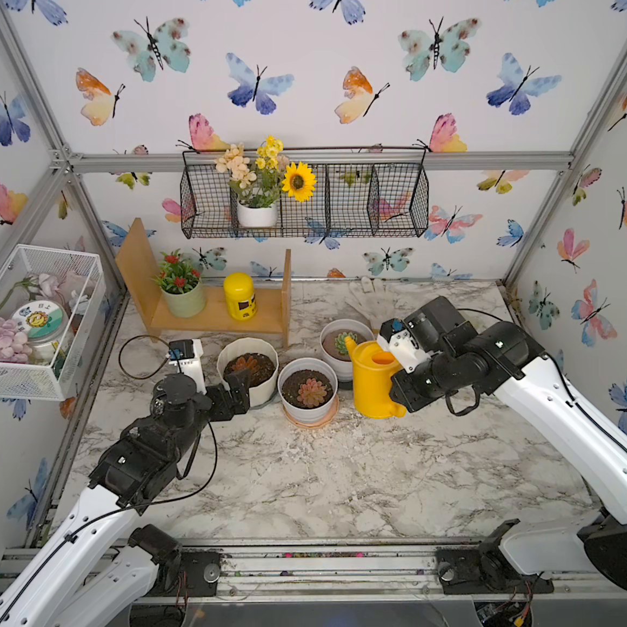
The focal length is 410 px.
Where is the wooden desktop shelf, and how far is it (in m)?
(141, 272), 0.984 m
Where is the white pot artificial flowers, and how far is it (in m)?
(257, 182), 0.878 m
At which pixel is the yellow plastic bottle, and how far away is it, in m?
(240, 293), 0.977 m
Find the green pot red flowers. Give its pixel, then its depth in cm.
(183, 293), 97.1 cm
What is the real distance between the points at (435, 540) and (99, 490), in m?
0.648
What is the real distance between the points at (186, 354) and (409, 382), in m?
0.351
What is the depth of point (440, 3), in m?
0.746
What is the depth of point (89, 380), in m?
1.076
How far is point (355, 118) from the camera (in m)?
0.906
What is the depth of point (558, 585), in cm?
74.3
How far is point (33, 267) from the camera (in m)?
0.788
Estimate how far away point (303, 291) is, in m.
1.215
